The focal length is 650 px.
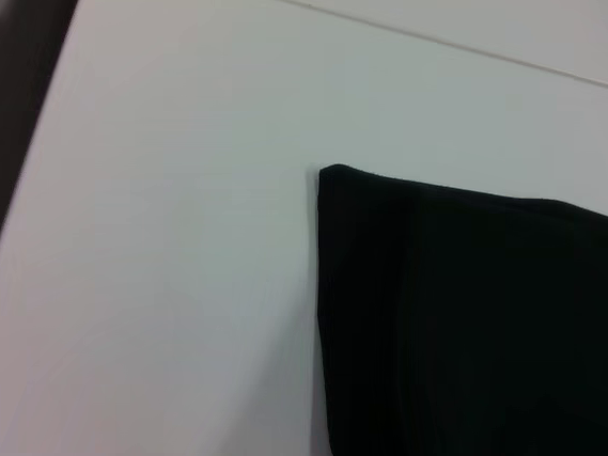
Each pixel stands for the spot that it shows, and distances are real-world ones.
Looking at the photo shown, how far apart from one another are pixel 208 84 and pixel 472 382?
18.0 cm

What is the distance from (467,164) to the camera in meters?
0.336

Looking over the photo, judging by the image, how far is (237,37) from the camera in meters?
0.340

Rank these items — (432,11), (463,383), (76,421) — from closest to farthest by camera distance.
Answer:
1. (76,421)
2. (463,383)
3. (432,11)

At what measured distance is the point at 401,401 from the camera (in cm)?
24.4

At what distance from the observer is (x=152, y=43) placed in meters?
0.318

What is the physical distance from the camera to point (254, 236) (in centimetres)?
27.0

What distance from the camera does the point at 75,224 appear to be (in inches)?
9.71

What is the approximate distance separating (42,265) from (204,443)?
0.283 feet

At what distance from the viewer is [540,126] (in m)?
0.373

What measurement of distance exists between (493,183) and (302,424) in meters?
0.170

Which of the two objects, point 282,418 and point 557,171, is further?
point 557,171

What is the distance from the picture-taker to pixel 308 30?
14.23 inches

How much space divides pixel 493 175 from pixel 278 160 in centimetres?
11.6

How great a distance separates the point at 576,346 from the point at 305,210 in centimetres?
13.2

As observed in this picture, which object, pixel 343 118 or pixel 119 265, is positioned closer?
pixel 119 265

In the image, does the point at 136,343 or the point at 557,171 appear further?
the point at 557,171

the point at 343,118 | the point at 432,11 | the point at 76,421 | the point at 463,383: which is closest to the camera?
the point at 76,421

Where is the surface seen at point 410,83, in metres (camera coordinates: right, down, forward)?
(0.059, -0.079, 0.361)

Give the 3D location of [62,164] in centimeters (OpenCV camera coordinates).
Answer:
(-9.7, -2.5, 26.1)

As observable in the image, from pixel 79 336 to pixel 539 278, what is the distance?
7.95 inches

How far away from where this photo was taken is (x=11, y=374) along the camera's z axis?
0.683 feet

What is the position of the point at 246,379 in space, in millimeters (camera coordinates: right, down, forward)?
(-21, 54, 232)
